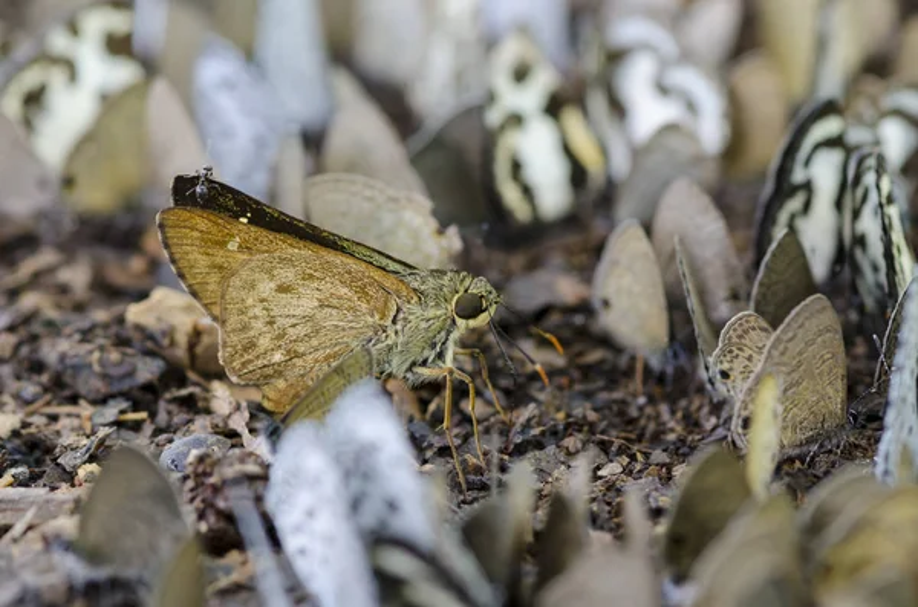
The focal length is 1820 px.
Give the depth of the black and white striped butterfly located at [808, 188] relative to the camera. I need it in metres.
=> 0.19 metres
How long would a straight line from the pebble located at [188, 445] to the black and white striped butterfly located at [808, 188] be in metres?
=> 0.07 metres
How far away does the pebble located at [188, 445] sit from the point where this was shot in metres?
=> 0.17 metres
